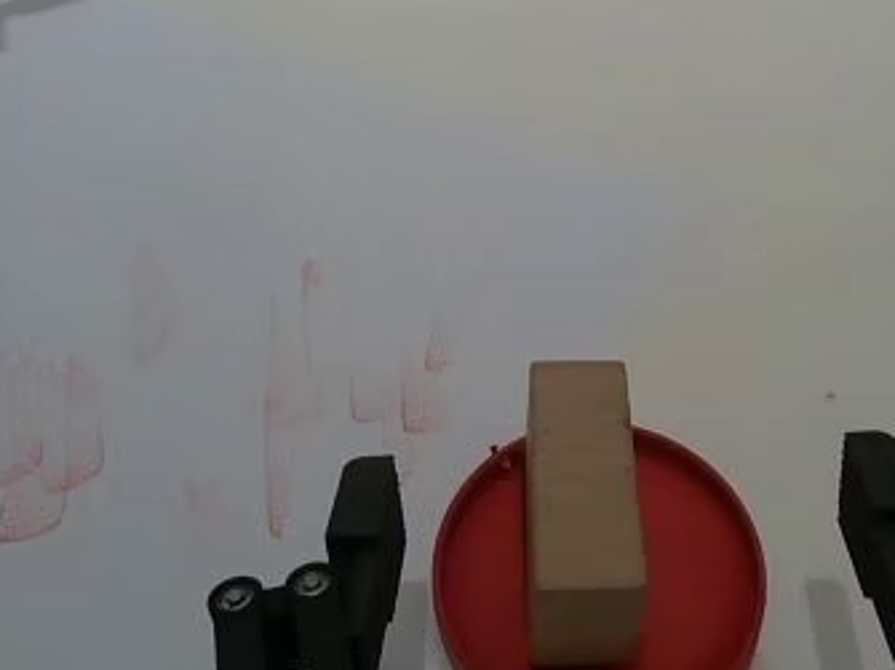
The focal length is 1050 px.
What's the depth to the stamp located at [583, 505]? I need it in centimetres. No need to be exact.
18
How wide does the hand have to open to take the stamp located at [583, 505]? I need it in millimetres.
19
